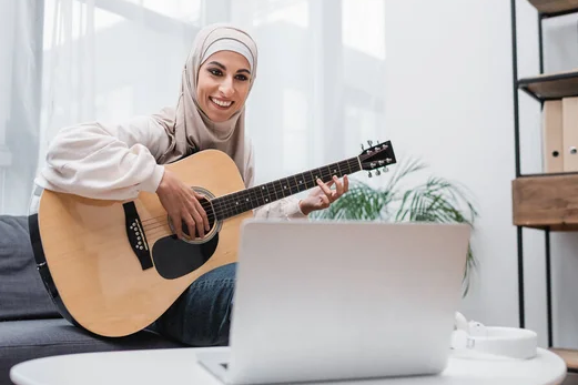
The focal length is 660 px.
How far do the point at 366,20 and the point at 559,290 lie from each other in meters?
1.57

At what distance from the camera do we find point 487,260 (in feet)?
9.03

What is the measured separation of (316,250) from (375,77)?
2.73 m

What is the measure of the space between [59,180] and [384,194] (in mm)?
1689

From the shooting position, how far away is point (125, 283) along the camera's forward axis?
1372mm

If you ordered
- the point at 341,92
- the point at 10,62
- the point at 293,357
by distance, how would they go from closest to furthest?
the point at 293,357 → the point at 10,62 → the point at 341,92

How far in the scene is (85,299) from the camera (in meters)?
1.35

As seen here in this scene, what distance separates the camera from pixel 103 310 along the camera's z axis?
4.46 feet

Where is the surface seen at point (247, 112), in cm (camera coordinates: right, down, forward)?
(-19, -37, 306)

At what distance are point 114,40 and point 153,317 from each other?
136 centimetres

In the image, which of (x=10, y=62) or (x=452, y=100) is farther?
(x=452, y=100)

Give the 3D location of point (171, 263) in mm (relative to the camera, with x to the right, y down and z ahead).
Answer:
(-256, 154, 1430)

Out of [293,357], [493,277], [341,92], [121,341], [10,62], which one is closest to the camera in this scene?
[293,357]

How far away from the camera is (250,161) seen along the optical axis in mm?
1814

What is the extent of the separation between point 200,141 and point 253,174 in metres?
0.21

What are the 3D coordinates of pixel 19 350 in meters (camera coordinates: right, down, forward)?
(-0.53, 0.31, 1.28)

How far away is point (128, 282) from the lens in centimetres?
137

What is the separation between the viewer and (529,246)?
2.63 meters

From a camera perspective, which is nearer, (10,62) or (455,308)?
(455,308)

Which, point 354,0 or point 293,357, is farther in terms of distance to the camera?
point 354,0

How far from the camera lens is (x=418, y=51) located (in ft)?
9.93

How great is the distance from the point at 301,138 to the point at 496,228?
101 cm

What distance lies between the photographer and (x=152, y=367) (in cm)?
77
